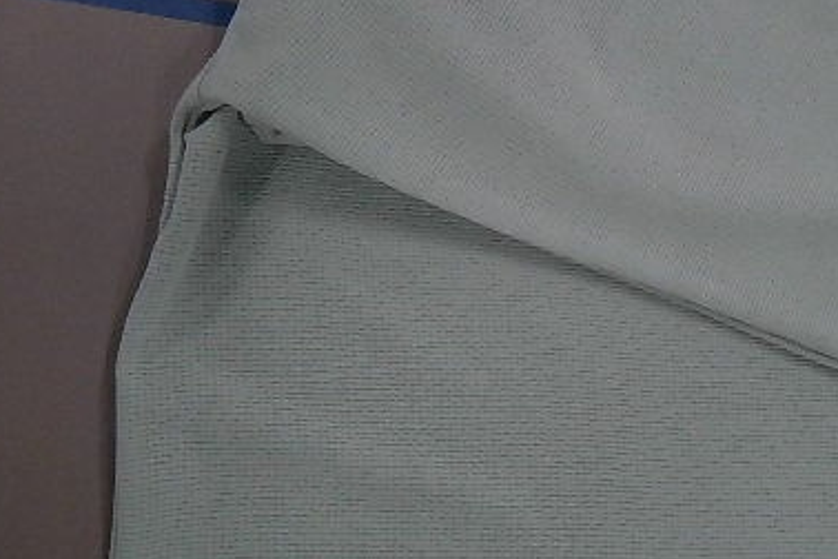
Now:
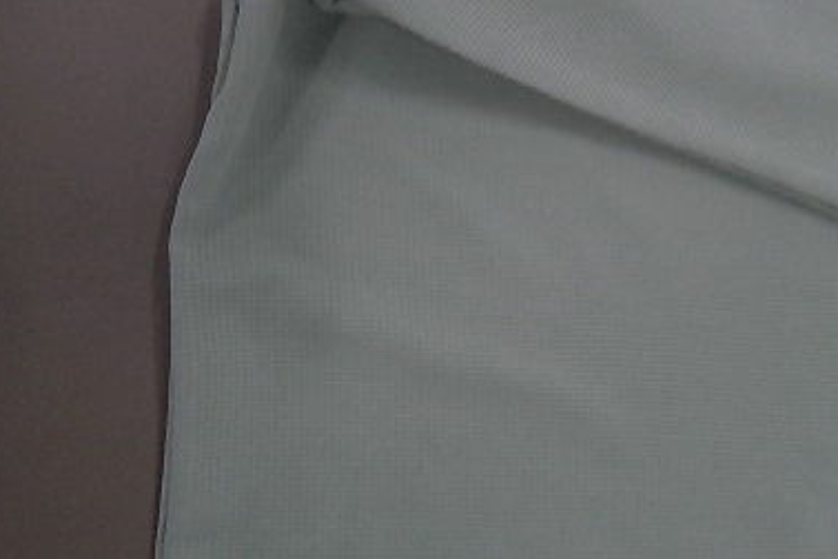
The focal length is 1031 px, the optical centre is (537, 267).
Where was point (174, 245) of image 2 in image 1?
[120, 367]
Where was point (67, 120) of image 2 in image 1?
[20, 251]
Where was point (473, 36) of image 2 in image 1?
[402, 168]
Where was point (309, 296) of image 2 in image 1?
[248, 413]
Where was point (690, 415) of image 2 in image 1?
[604, 517]
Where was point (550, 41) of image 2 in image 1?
[474, 171]
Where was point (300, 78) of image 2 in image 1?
[241, 208]
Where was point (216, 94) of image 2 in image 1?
[161, 225]
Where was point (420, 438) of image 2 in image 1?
[351, 545]
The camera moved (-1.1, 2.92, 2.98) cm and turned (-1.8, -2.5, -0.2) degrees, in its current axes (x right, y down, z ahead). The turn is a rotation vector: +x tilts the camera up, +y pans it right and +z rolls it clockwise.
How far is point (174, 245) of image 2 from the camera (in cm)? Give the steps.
Match in image 1: (120, 367)
Lens distortion: small
With the camera's turn undone = (120, 367) rotated by (1.8, 2.5, 0.2) degrees = (172, 332)
Parallax in y = 332 - 245 = 87 px
Pixels from centre = 332 - 267 = 65 px
Depth = (focal length * move down - pixels from centre * move ahead) / parallax = (1031 * 2.92 - 65 * 2.98) / 87 = (3010.52 - 193.7) / 87 = 2816.82 / 87 = 32.4 cm
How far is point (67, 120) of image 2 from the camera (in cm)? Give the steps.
Match in image 1: (20, 251)
Lens distortion: small
With the camera's turn undone = (20, 251) rotated by (1.8, 2.5, 0.2) degrees = (75, 218)
Parallax in y = 218 - 120 = 98 px
Pixels from centre = 218 - 267 = -49 px
Depth = (focal length * move down - pixels from centre * move ahead) / parallax = (1031 * 2.92 - (-49) * 2.98) / 98 = (3010.52 - (-146.02)) / 98 = 3156.54 / 98 = 32.2 cm
